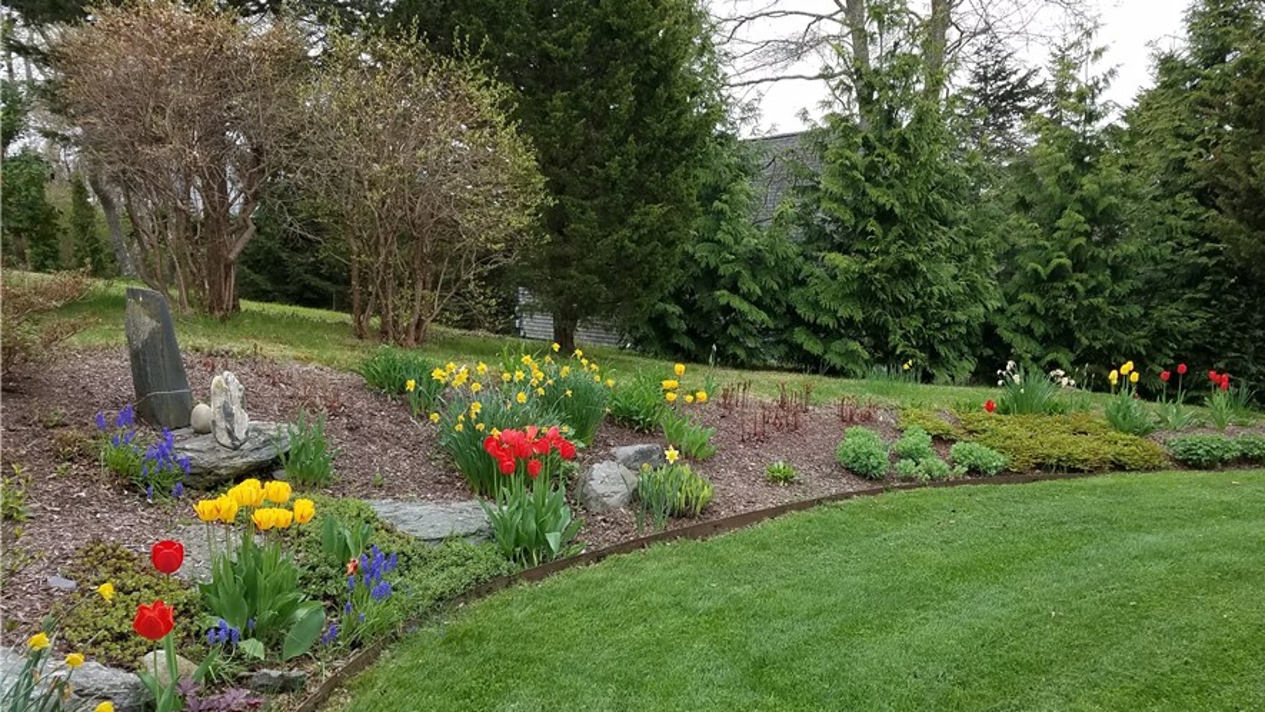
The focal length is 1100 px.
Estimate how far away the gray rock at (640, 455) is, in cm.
590.0
